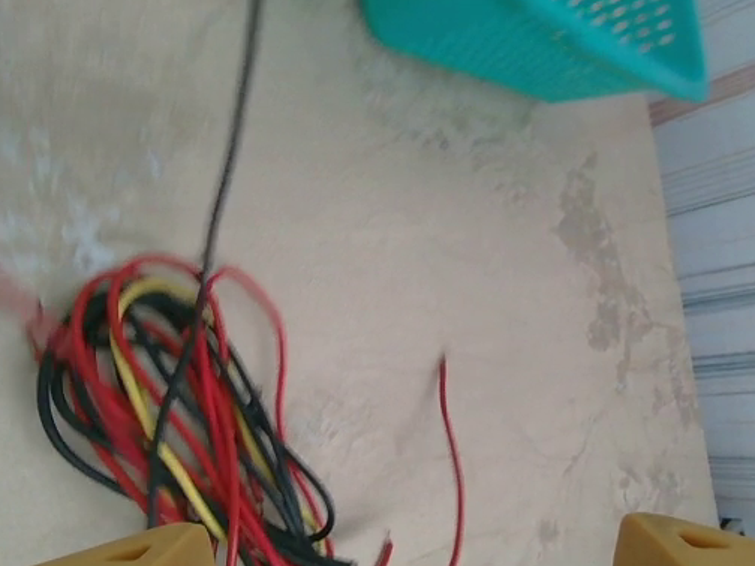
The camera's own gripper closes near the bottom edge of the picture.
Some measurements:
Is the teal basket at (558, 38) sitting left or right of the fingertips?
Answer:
right
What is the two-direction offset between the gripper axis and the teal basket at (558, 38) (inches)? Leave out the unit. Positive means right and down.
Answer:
[2.7, -3.0]
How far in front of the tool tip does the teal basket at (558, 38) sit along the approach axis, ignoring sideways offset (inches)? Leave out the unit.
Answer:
9.0
